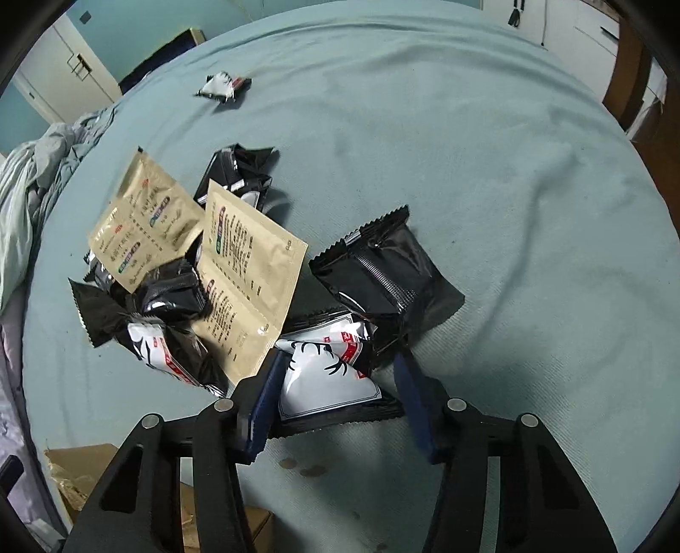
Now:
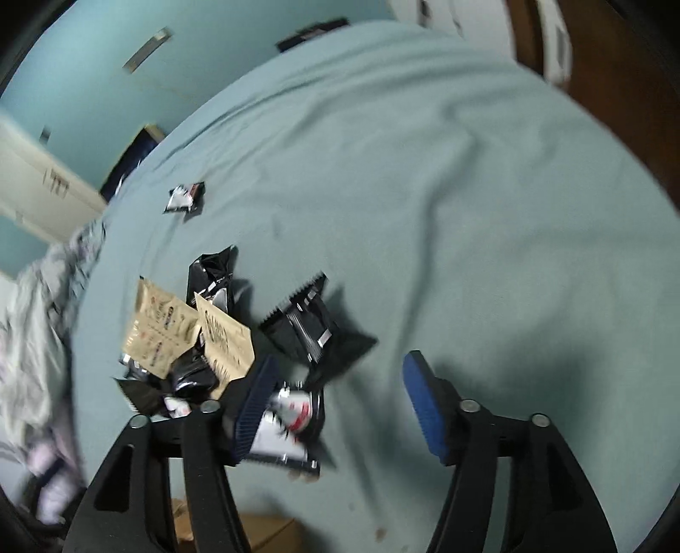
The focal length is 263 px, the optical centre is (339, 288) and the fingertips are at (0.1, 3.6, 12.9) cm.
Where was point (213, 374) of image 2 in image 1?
[204, 298]
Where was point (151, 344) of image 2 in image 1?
[125, 243]
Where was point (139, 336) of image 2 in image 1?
[113, 229]
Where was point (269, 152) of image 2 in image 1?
[344, 70]
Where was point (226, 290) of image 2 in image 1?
[258, 195]
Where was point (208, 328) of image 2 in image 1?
[217, 233]
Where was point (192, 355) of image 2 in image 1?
[179, 267]
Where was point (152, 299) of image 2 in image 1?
[145, 181]
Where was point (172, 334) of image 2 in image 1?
[158, 235]
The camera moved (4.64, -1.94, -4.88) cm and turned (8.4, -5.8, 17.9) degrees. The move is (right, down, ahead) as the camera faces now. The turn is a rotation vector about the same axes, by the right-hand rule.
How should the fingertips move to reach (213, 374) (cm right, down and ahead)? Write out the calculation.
In image 1: (204, 298)
Lens distortion: too large to triangulate
Estimated depth ≈ 18.2 cm
Right of the camera ≈ -9.9 cm
Down from the camera ≈ 6.8 cm
From the fingertips = (right, down, depth) − fingertips = (-9.9, 6.8, 18.2) − (0.1, 3.6, 12.9) = (-10.0, 3.2, 5.3) cm
Between the fingers? no
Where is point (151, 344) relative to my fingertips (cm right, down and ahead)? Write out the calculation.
In image 1: (125, 243)
Lens distortion: too large to triangulate
Estimated depth ≈ 19.9 cm
Right of the camera ≈ -17.9 cm
Down from the camera ≈ 5.4 cm
From the fingertips = (right, down, depth) − fingertips = (-17.9, 5.4, 19.9) − (0.1, 3.6, 12.9) = (-18.0, 1.8, 7.0) cm
Between the fingers? no
